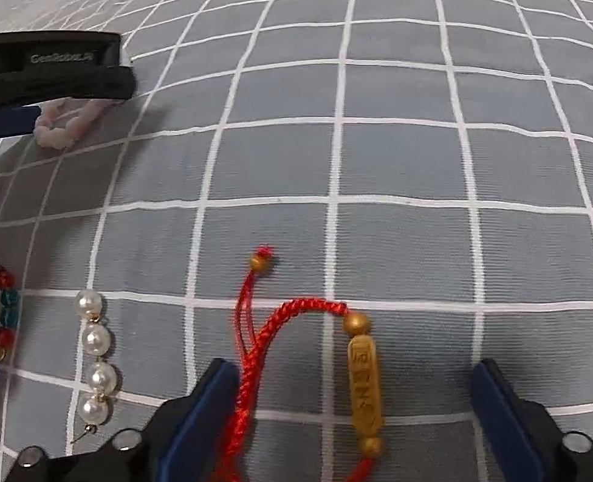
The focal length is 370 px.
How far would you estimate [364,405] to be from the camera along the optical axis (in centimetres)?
9.8

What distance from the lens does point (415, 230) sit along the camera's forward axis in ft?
0.40

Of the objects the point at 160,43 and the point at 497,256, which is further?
the point at 160,43

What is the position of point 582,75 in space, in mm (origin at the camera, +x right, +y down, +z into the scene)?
(139, -89, 134)

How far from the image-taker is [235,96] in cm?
16.1

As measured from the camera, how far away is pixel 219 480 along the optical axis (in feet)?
0.32

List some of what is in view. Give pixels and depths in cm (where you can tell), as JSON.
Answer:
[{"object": "gold tube charm", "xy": [366, 391], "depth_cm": 9.9}, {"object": "red cord bracelet", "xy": [287, 415]}, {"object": "pink bracelet", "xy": [68, 123]}, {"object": "pearl string", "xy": [100, 366]}]

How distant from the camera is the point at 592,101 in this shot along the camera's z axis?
0.418 ft

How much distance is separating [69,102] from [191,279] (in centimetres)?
16.6

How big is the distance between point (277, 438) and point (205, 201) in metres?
0.09

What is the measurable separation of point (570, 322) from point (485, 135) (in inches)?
3.11

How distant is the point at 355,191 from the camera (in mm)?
130

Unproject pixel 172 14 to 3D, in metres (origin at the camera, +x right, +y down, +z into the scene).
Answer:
(-0.093, -0.159, 0.219)

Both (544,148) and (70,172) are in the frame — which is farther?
(70,172)

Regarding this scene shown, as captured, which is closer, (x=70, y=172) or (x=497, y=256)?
(x=497, y=256)

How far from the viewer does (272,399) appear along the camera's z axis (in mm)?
107

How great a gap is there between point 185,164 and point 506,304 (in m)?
0.13

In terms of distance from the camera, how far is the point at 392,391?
3.97 inches
